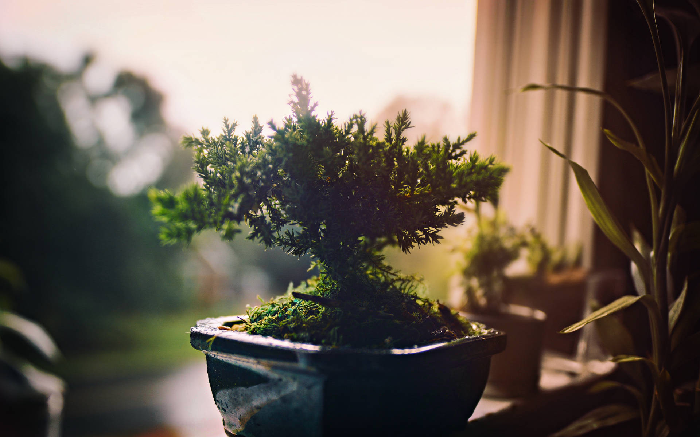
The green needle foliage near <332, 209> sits 25.3 centimetres from the camera.
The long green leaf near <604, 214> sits 32.4 centimetres from the camera.
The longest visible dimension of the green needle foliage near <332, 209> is 18.5 centimetres.
